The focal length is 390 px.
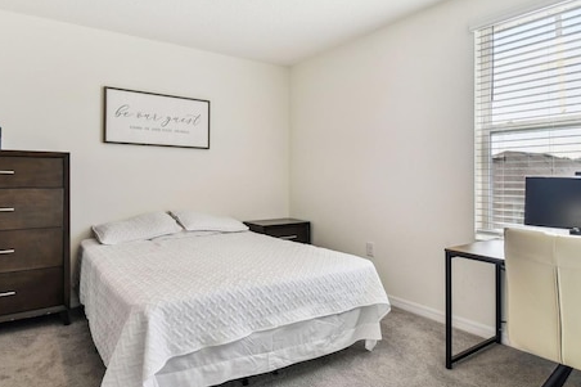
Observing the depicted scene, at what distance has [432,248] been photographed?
3.00 metres

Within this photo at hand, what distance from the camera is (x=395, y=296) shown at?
3.31 metres

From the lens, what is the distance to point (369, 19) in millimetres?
3110

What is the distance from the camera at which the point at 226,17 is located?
301 cm

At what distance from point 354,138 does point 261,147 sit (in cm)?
113

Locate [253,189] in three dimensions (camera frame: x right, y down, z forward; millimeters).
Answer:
(-405, -46, 4226)

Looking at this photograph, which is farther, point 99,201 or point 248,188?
point 248,188

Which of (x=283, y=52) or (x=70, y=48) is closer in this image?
(x=70, y=48)

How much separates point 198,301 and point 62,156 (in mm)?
1727

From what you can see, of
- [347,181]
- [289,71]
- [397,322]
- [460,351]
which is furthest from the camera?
[289,71]

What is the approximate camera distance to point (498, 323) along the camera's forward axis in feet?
8.59

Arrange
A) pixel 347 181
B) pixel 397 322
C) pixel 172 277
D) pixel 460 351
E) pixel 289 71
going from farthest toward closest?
pixel 289 71 → pixel 347 181 → pixel 397 322 → pixel 460 351 → pixel 172 277

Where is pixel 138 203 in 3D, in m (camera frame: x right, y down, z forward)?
(-1.38, 0.09, 3.47)

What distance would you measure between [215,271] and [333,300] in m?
0.68

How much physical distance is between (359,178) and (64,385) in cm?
262

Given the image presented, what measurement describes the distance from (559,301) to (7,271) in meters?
3.11

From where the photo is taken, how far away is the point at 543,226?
224 centimetres

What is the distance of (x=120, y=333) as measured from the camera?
5.59 ft

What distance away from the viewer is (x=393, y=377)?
2167 millimetres

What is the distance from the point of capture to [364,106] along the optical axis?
348 cm

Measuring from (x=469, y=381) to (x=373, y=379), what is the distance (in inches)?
19.9

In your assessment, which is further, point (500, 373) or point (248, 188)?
point (248, 188)

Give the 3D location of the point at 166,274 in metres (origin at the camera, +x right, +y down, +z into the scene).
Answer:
(-0.68, 0.44, 2.13)
